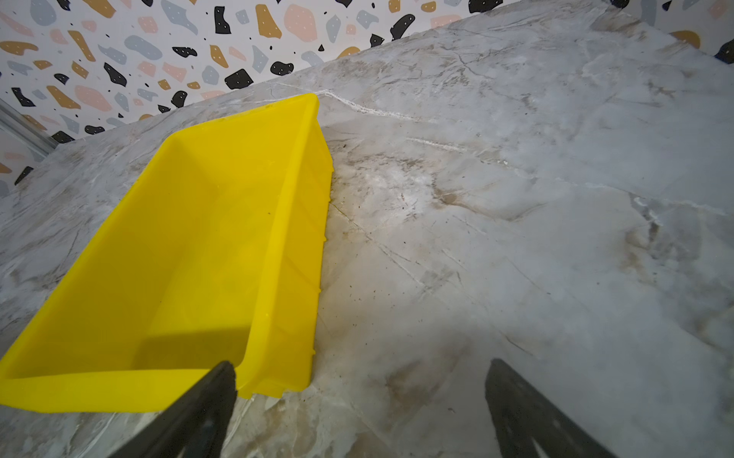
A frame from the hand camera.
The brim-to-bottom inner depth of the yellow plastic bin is 0.070 meters.
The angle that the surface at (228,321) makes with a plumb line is 87°.
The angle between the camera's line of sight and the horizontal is 51°.
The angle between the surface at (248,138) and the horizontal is 86°.
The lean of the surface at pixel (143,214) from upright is 4°.
